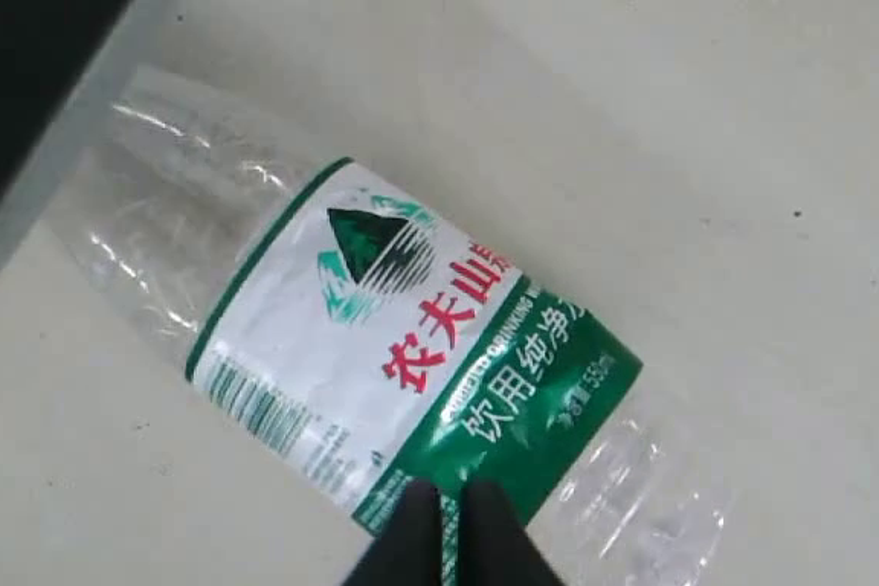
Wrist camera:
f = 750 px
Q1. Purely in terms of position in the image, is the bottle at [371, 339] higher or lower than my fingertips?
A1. higher

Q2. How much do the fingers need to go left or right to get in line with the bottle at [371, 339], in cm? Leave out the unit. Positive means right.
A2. -1.7

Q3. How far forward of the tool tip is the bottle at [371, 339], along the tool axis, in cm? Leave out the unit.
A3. 6.1

